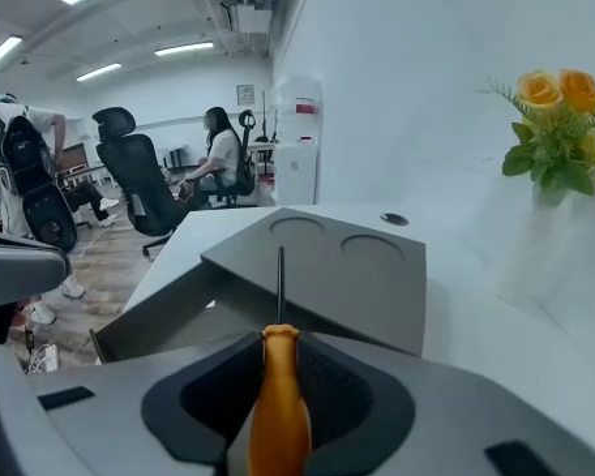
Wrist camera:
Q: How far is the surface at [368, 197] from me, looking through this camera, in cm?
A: 75.6 cm from the camera.
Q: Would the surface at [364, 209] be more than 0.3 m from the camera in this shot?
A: Yes
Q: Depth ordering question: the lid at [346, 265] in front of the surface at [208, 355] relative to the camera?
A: No
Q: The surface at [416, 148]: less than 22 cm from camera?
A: No
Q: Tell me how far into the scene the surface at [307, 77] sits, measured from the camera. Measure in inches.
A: 44.3 in, roughly.
